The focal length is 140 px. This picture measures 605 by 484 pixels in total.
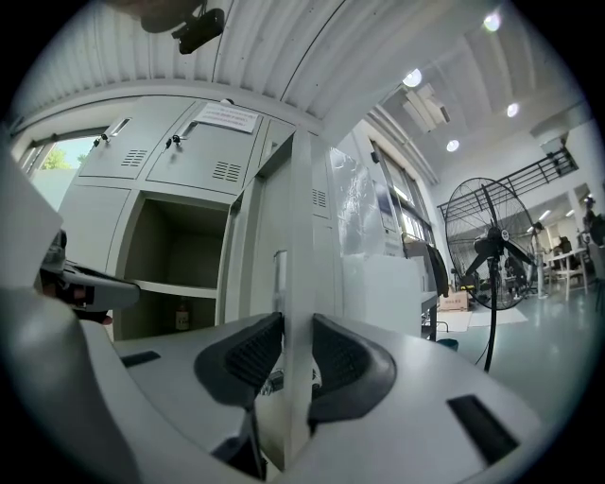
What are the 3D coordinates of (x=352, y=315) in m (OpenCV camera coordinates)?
(0.163, 0.215, 0.395)

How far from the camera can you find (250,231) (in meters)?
0.197

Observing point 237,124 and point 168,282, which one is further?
point 168,282

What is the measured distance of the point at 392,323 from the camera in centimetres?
42.9

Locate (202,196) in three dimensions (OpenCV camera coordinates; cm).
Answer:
(-23.2, -11.9, 29.8)

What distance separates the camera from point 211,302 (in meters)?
0.556

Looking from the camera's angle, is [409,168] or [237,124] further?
[409,168]

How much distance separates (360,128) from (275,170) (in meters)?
3.220

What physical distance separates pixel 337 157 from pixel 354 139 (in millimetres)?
1746

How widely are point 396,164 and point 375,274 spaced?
555.4 cm

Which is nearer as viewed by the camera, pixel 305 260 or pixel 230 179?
pixel 305 260

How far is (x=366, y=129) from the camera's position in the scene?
9.843 feet

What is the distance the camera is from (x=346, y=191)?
670 millimetres

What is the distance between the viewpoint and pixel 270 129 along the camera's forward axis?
0.460m

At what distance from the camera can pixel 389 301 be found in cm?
44.4

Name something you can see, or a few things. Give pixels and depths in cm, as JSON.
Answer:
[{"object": "small bottle", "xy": [182, 317], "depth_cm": 44.2}]

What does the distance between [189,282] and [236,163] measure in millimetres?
544

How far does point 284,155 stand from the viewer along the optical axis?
17.1cm
